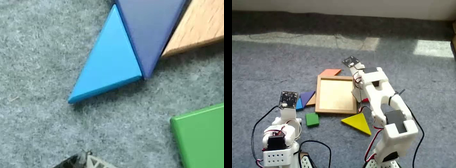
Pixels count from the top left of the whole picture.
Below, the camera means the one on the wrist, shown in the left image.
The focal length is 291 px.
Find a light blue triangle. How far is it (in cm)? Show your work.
Position in the image: (109, 60)
Edge pixels: (90, 53), (140, 77)
Size in the image = sqrt((140 - 90)**2 + (77 - 53)**2) = 55 px
True size ~ 2.4 cm
Distance from the camera = focal length * true size / size in the image = 291 * 2.4 / 55 = 12.7 cm
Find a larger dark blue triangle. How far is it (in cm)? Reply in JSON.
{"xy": [160, 0], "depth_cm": 12.4}
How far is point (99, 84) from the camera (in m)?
0.126
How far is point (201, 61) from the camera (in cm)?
13.1
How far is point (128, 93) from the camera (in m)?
0.133
